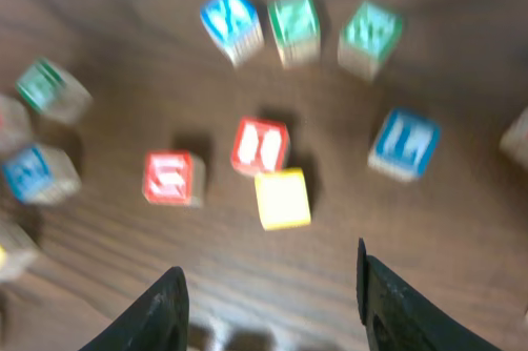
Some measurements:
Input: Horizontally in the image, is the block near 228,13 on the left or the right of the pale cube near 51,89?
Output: Right.
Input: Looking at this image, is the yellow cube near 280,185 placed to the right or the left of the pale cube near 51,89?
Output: Right.
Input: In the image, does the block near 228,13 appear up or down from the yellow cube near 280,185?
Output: Up.
